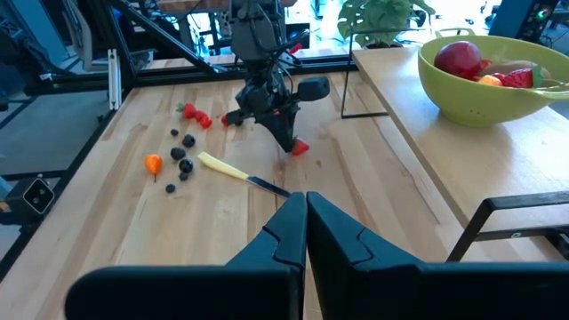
Input: please estimate depth for the spot at (376, 76)
Give it in millimetres.
Output: 450
Input: I want to know how far the spot at (386, 160) is from the camera. Give it in millimetres.
Output: 514
Input: Estimate the true distance between the spot at (337, 211) and the spot at (376, 76). Give it in millimetres.
Output: 412
Input: Please report the distance between the lens and the spot at (130, 130). Give it in millimetres.
Output: 619
Input: Now determine: the spot at (344, 207) or the spot at (538, 183), which is farther from the camera?
Output: spot at (344, 207)
Input: distance camera the spot at (337, 211)
Give it in millimetres.
Output: 87
